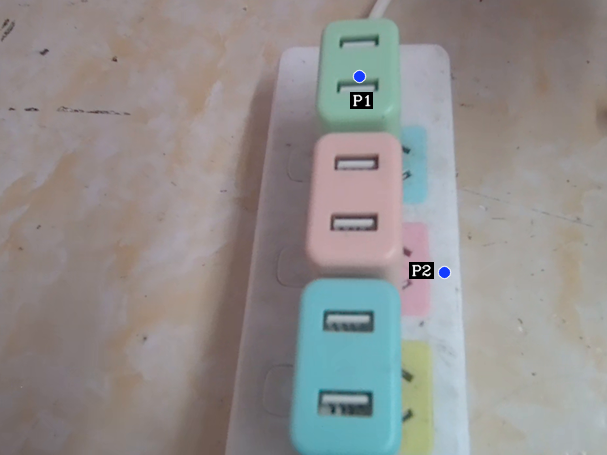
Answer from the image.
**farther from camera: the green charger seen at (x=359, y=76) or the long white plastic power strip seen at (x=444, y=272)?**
The long white plastic power strip

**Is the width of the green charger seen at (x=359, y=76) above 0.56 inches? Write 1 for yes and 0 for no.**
1

